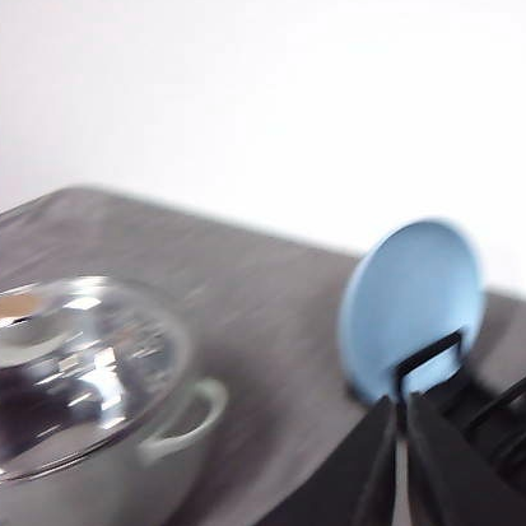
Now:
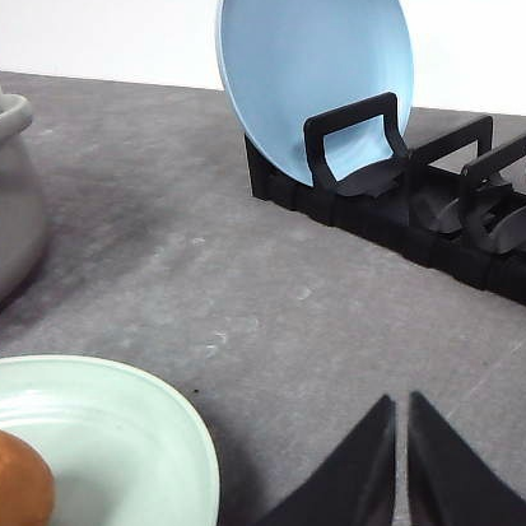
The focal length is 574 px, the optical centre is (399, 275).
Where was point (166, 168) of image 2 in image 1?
[284, 351]
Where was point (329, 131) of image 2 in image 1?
[411, 369]
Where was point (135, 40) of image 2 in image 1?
[266, 199]
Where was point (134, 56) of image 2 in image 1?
[263, 210]
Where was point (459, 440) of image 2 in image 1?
on the gripper
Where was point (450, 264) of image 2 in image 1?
hidden
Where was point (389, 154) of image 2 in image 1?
[455, 373]
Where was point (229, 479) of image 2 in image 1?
out of view
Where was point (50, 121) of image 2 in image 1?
[198, 277]
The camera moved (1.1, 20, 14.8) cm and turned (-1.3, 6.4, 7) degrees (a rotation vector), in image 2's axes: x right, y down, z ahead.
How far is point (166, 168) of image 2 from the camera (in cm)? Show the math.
In image 1: (284, 351)
Lens distortion: small
Without the rotation = (284, 351) rotated by (1.3, -6.4, -7) degrees = (226, 358)
Shift in y = 358 - 168 = 190 px
Pixels from centre = 358 - 275 = 83 px
Depth = (focal length * move down - pixels from centre * move ahead) / shift = (574 * 20 - 83 * 14.8) / 190 = (11480 - 1228.4) / 190 = 10251.6 / 190 = 54.0 cm
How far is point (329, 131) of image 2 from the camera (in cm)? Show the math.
In image 1: (411, 369)
Lens distortion: small
Without the rotation = (411, 369) rotated by (1.3, -6.4, -7) degrees = (358, 358)
Shift in y = 358 - 131 = 227 px
Pixels from centre = 358 - 275 = 83 px
Depth = (focal length * move down - pixels from centre * move ahead) / shift = (574 * 20 - 83 * 14.8) / 227 = (11480 - 1228.4) / 227 = 10251.6 / 227 = 45.2 cm
